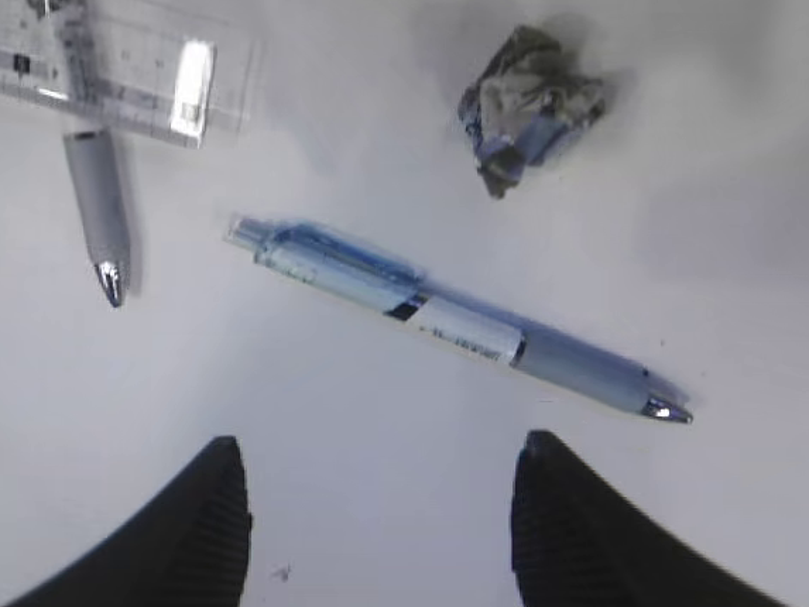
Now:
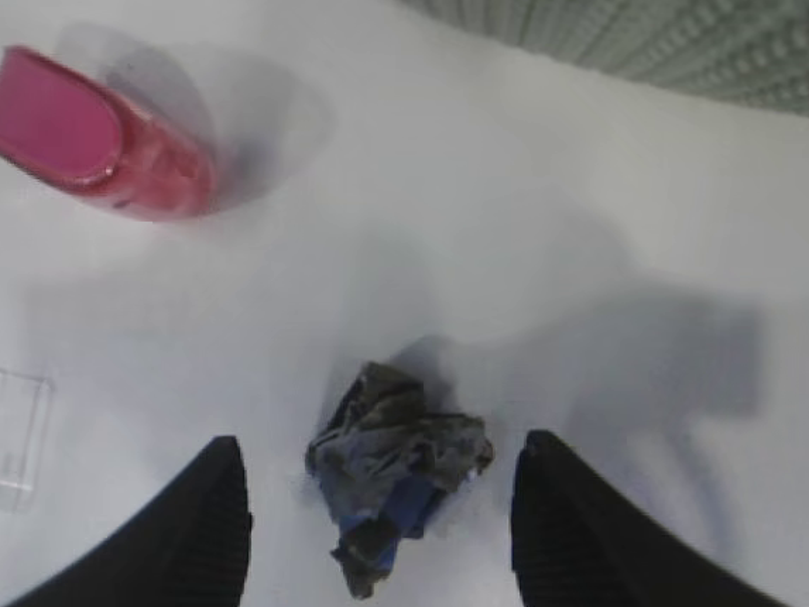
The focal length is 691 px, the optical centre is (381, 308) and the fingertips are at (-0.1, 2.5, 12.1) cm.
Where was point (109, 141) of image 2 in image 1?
out of view
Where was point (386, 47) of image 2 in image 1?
out of view
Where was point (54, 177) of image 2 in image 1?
out of view
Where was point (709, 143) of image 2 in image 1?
out of view
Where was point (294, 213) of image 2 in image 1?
out of view
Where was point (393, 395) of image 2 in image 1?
[538, 50]
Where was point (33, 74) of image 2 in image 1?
out of view
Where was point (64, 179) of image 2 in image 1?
out of view
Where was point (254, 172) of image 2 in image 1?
out of view
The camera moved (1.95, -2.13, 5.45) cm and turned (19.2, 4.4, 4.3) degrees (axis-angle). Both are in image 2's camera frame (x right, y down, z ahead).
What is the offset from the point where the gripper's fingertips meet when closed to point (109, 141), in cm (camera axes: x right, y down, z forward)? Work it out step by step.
In image 1: out of view, so can't triangulate
Depth by eye ~ 11.2 cm
Right of the camera = (x - centre x) * depth / focal length = (109 - 381) * 11.2 / 691 = -4.4 cm
Down from the camera = (y - centre y) * depth / focal length = (141 - 308) * 11.2 / 691 = -2.7 cm
From the fingertips = (right, down, depth) - fingertips = (-4.4, -2.7, 11.2) - (-0.1, 2.5, 12.1) = (-4.3, -5.2, -0.9) cm
Is that point where the fingertips would close? no
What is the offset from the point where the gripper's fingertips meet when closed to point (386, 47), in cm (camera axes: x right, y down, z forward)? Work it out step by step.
In image 1: out of view, so can't triangulate
Depth by eye ~ 14.4 cm
Right of the camera = (x - centre x) * depth / focal length = (386 - 381) * 14.4 / 691 = 0.1 cm
Down from the camera = (y - centre y) * depth / focal length = (47 - 308) * 14.4 / 691 = -5.4 cm
From the fingertips = (right, down, depth) - fingertips = (0.1, -5.4, 14.4) - (-0.1, 2.5, 12.1) = (0.2, -7.9, 2.3) cm
Is that point where the fingertips would close? no
